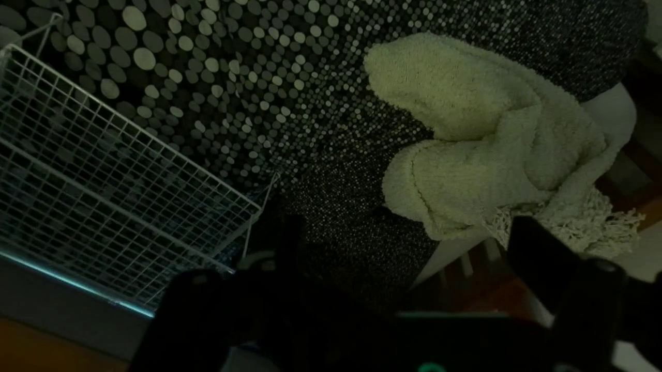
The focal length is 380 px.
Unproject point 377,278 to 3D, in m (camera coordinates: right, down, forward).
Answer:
(0.123, 0.256, 1.062)

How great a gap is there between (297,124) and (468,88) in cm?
38.3

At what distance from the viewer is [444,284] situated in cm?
127.1

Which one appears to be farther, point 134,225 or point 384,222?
point 134,225

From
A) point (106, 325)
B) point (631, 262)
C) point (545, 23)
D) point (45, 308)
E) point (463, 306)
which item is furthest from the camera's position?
point (106, 325)

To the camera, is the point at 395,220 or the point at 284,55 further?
the point at 395,220

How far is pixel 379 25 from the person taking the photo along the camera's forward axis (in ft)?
2.461

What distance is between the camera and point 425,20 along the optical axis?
739 millimetres

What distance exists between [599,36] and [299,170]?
70.5cm

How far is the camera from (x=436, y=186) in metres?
0.770

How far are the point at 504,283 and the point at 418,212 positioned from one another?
398 millimetres

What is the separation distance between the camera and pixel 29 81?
0.856 meters

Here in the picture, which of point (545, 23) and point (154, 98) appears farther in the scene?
point (154, 98)

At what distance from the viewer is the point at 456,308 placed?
3.635ft

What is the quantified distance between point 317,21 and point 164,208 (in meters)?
0.682

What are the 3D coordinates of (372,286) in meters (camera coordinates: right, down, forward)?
(0.110, 0.281, 1.076)

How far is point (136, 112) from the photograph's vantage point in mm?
883

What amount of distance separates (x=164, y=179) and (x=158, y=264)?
34.5 cm

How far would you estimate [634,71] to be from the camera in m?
0.869

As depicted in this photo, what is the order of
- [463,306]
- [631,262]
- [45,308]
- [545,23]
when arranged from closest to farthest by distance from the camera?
1. [545,23]
2. [631,262]
3. [463,306]
4. [45,308]

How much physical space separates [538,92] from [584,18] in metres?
0.187

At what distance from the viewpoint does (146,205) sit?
1.080 meters

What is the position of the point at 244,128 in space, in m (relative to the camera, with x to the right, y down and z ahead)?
(-0.212, -0.140, 0.898)
